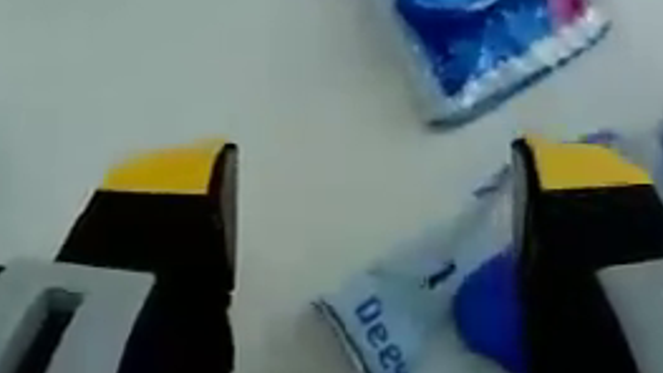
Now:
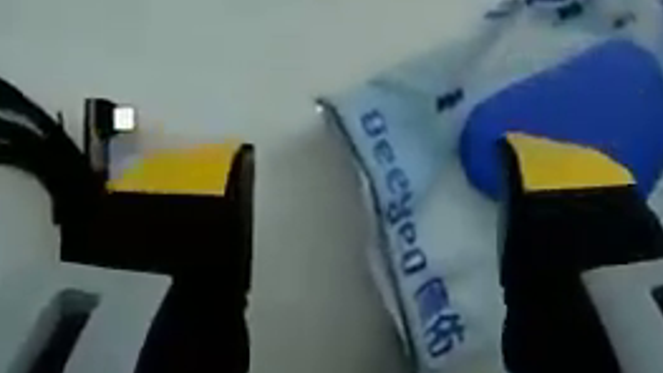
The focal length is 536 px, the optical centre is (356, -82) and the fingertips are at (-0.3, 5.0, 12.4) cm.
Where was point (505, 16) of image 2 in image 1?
[495, 190]
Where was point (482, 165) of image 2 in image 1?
[472, 330]
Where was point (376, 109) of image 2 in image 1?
[371, 297]
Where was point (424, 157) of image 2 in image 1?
[417, 331]
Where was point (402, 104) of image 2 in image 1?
[395, 288]
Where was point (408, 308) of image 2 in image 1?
out of view
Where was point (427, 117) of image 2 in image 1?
[419, 294]
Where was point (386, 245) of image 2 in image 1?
out of view
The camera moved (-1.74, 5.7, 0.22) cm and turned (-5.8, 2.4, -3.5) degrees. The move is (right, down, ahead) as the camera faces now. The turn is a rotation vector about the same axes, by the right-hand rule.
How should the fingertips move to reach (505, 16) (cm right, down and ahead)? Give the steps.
Match in image 1: (495, 190)
Lens distortion: too large to triangulate
Depth ≈ 21.8 cm
Right of the camera ≈ 6.3 cm
Down from the camera ≈ 4.1 cm
From the fingertips = (right, down, depth) - fingertips = (6.3, 4.1, 21.8) - (-0.3, 5.0, 12.4) = (6.6, -0.9, 9.4) cm
If I closed now, would that point be between the fingertips? no
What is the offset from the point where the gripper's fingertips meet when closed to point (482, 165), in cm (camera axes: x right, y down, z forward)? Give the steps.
Match in image 1: (472, 330)
Lens distortion: too large to triangulate
Depth ≈ 17.4 cm
Right of the camera ≈ 4.5 cm
Down from the camera ≈ 8.8 cm
From the fingertips = (right, down, depth) - fingertips = (4.5, 8.8, 17.4) - (-0.3, 5.0, 12.4) = (4.8, 3.8, 5.0) cm
If I closed now, would that point be between the fingertips? no
